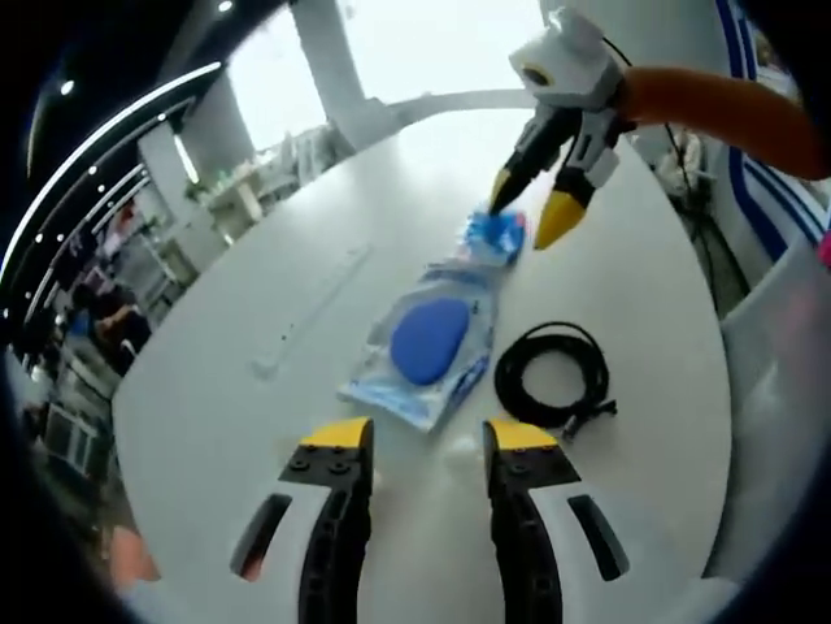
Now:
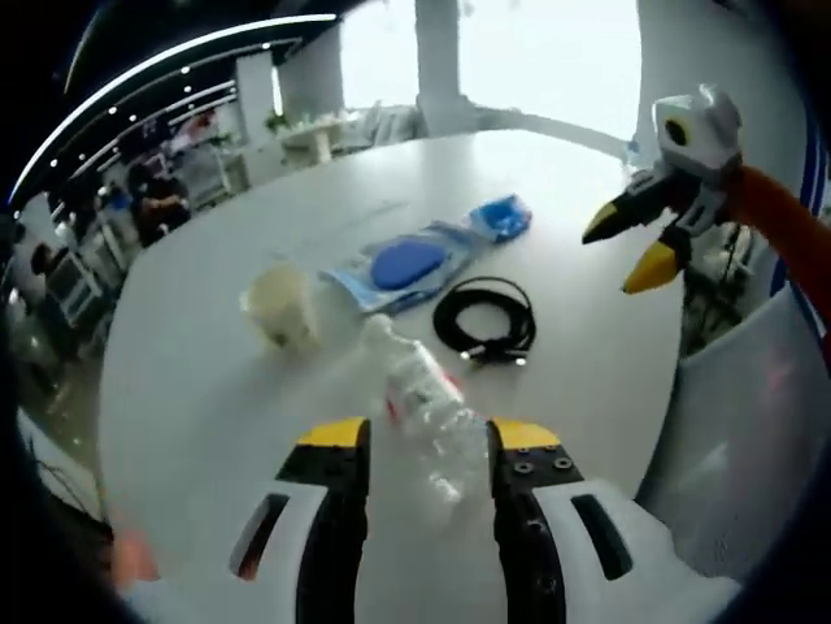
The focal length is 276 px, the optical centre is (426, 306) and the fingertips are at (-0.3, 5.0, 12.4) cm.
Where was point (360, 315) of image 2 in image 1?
[424, 438]
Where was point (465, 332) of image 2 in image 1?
[541, 401]
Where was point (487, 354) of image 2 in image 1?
[577, 422]
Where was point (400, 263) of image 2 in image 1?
[427, 341]
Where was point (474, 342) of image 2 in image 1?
[559, 412]
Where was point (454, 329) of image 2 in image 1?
[527, 401]
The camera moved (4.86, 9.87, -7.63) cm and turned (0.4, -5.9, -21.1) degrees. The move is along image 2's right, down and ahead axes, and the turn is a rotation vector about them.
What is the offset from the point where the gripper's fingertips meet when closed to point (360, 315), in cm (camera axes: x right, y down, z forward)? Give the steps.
In image 1: (424, 438)
Lens distortion: small
Corrected for the turn = (424, 438) rotated by (-0.4, 5.9, 21.1) degrees = (404, 435)
Shift in y = 435 - 315 = 120 px
Pixels from centre = 435 - 306 = 129 px
Depth = (focal length * move down - pixels from centre * move ahead) / shift = (276 * 9.87 - 129 * (-7.63)) / 120 = (2724.12 - (-984.27)) / 120 = 3708.39 / 120 = 30.9 cm
Right of the camera = (x - centre x) * depth / focal length = (360 - 426) * 30.9 / 276 = -7.4 cm
Down from the camera = (y - centre y) * depth / focal length = (315 - 306) * 30.9 / 276 = 1.0 cm
From the fingertips = (right, down, depth) - fingertips = (-7.4, 1.0, 30.9) - (-0.3, 5.0, 12.4) = (-7.1, -4.0, 18.5) cm
Is that point where the fingertips would close? no
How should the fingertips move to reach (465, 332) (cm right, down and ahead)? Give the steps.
In image 1: (541, 401)
Lens distortion: too large to triangulate
Depth: about 28.4 cm
Right of the camera = (x - centre x) * depth / focal length = (465 - 426) * 28.4 / 276 = 4.0 cm
Down from the camera = (y - centre y) * depth / focal length = (332 - 306) * 28.4 / 276 = 2.7 cm
From the fingertips = (right, down, depth) - fingertips = (4.0, 2.7, 28.4) - (-0.3, 5.0, 12.4) = (4.3, -2.3, 16.0) cm
Is that point where the fingertips would close? no
